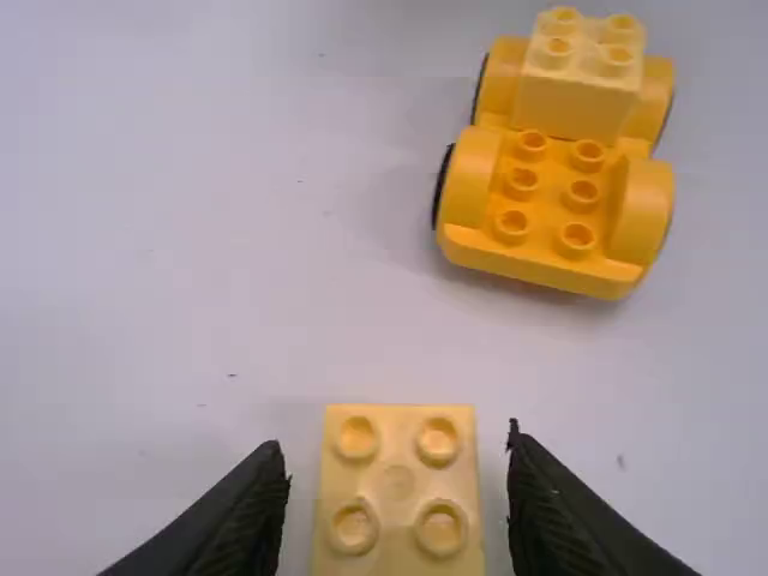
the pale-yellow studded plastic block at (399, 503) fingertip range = 1.1 cm
